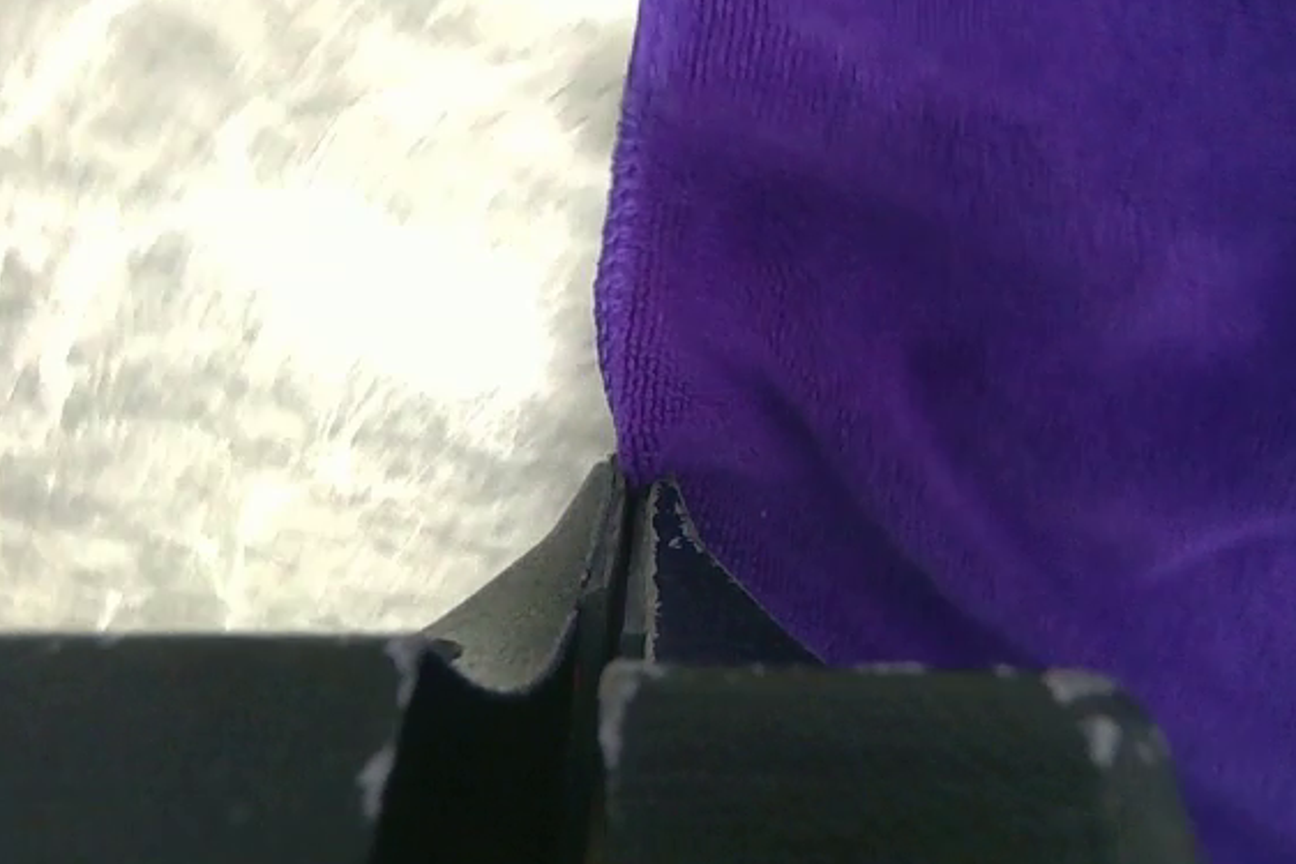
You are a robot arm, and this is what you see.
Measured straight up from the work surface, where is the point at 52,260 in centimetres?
Approx. 0.0 centimetres.
